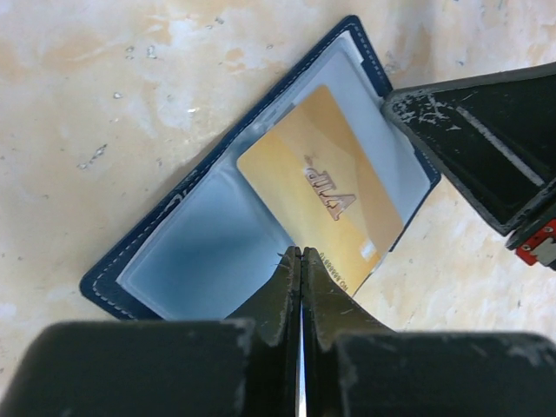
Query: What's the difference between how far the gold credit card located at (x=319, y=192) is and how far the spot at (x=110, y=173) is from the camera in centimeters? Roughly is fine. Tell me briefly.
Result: Around 3 cm deeper.
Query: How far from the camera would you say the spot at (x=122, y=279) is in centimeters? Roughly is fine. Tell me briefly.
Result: Somewhere near 13 cm.
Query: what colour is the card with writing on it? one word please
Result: gold
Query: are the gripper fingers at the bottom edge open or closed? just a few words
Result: closed, tips together
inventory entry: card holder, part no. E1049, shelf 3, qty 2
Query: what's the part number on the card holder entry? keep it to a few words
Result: part no. E1049
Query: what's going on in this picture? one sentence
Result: a card with writing on it lies on a flat, pale blue rectangular item with a dark border on a speckled surface, with dark gripper fingers at the bottom and another black object with a bit of red at the right.
